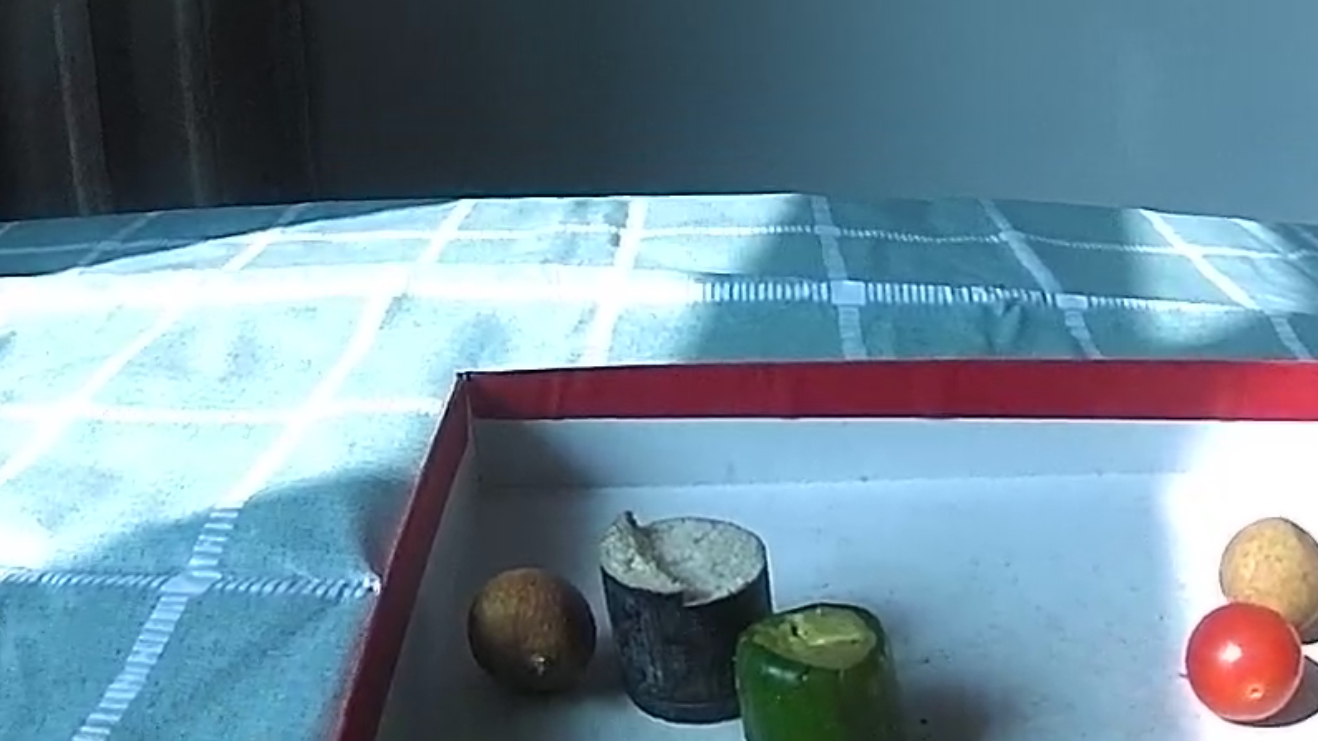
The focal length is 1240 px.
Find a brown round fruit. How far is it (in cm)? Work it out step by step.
Location: (533, 624)
Opposite edges: (468, 630), (596, 630)
Size in pixels = 596 - 468 = 128 px
Real size: about 2.6 cm
Distance = focal length * real size / size in pixels = 1240 * 2.6 / 128 = 25.2 cm
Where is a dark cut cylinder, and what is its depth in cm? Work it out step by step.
Location: (688, 579)
Opposite edges: (685, 518), (685, 723)
Size in pixels = 723 - 518 = 205 px
Real size: about 4.3 cm
Distance = focal length * real size / size in pixels = 1240 * 4.3 / 205 = 26.0 cm
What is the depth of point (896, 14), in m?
1.074
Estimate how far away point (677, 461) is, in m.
0.337
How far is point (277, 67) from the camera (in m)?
1.215
